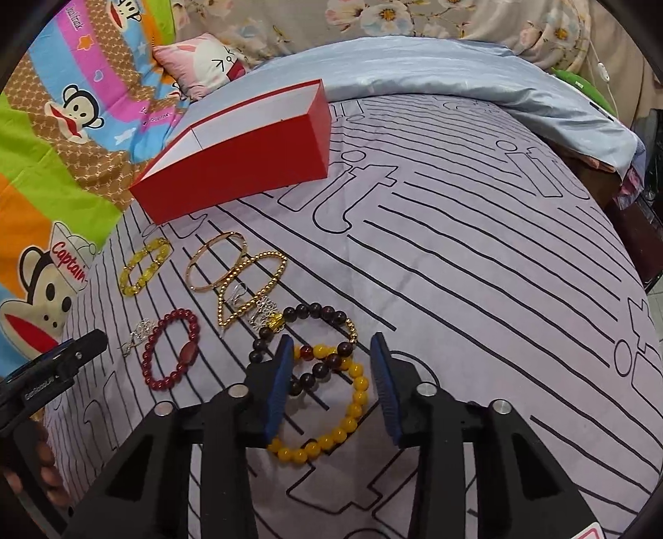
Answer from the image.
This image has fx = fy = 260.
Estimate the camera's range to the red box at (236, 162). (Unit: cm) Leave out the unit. 20.6
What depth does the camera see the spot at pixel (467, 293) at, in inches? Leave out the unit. 5.3
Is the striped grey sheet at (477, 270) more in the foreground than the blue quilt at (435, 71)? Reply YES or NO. YES
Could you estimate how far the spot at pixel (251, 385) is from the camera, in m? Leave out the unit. 0.081
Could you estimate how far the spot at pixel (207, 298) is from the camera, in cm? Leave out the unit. 17.9
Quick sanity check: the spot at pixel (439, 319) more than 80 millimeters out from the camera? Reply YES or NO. YES
